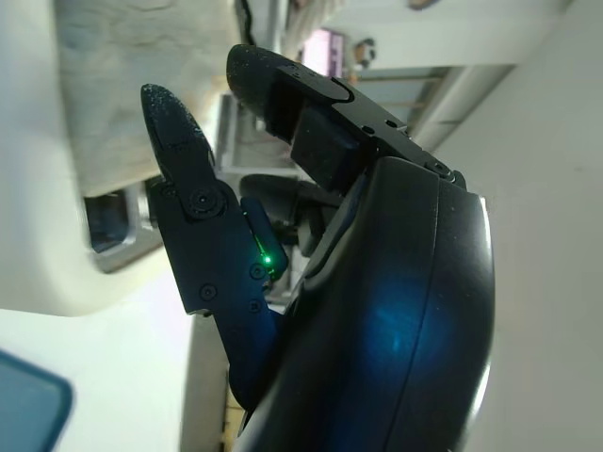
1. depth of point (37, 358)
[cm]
27 centimeters.
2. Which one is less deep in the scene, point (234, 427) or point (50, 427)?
Point (50, 427).
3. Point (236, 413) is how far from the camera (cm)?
286 centimeters.
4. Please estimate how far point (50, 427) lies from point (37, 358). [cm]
8 centimeters.
